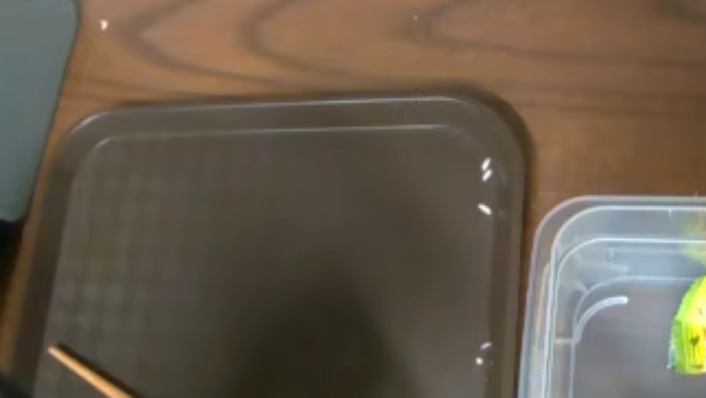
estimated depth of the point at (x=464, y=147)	0.393 meters.
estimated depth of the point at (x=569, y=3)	0.405 meters.
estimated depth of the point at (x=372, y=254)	0.387 meters.
